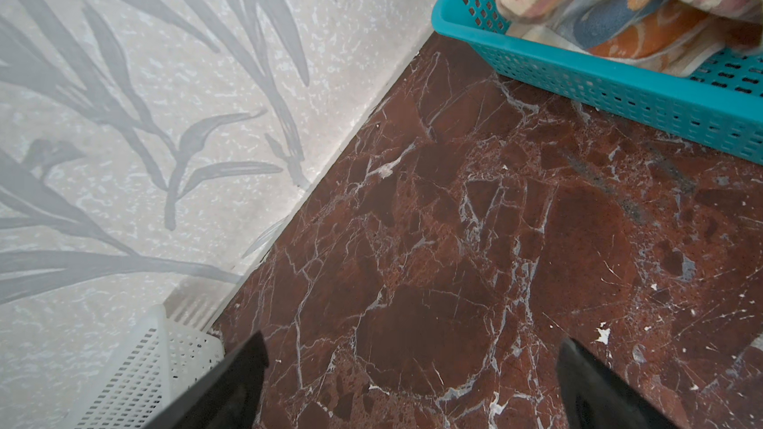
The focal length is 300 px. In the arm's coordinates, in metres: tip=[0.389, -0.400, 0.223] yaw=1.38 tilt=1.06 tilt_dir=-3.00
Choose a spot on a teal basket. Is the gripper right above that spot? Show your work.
Teal basket: pixel (756, 106)
Where the gripper would land: (534, 358)
Gap right in the picture ~ 0.154 m
Gap up in the picture ~ 0.106 m
Picture right, in the arm's axes = (cos(yaw), sin(yaw)) = (cos(1.38), sin(1.38)) = (0.190, 0.982)
Picture up, in the arm's axes = (-sin(yaw), cos(yaw)) = (-0.982, 0.190)
Move = gap right * picture right + gap up * picture up = 0.154 * (0.190, 0.982) + 0.106 * (-0.982, 0.190) = (-0.075, 0.171) m
Target = tip + move = (0.389, -0.400) + (-0.075, 0.171) = (0.314, -0.229) m
Length of the move = sqrt((-0.075)**2 + 0.171**2) = 0.187 m
Lined up (within 0.02 m)? 0.187 >= 0.02, so no
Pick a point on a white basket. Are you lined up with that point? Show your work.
White basket: pixel (166, 354)
Where the gripper would land: (534, 358)
Gap right in the picture ~ -0.400 m
Gap up in the picture ~ 0.009 m
Picture right, in the arm's axes = (cos(yaw), sin(yaw)) = (cos(1.38), sin(1.38)) = (0.190, 0.982)
Picture up, in the arm's axes = (-sin(yaw), cos(yaw)) = (-0.982, 0.190)
Move = gap right * picture right + gap up * picture up = -0.400 * (0.190, 0.982) + 0.009 * (-0.982, 0.190) = (-0.085, -0.391) m
Target = tip + move = (0.389, -0.400) + (-0.085, -0.391) = (0.304, -0.791) m
Length of the move = sqrt((-0.085)**2 + (-0.391)**2) = 0.400 m
Lined up (within 0.02 m)? 0.400 >= 0.02, so no
